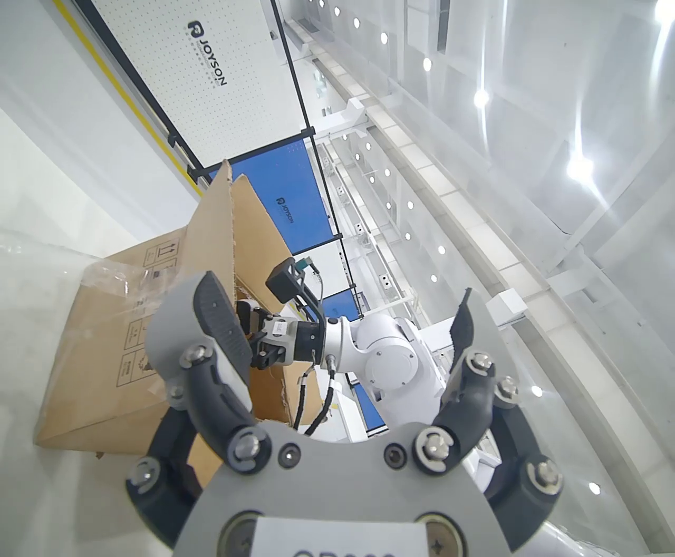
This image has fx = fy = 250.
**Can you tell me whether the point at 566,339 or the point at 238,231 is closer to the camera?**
the point at 238,231

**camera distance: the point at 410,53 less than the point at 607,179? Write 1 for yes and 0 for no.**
0

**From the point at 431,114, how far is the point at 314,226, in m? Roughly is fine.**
5.8 meters

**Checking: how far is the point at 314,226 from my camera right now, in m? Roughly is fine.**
3.1 meters

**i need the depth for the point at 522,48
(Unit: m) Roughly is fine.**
3.9 meters

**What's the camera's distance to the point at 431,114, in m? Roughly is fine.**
6.6 meters

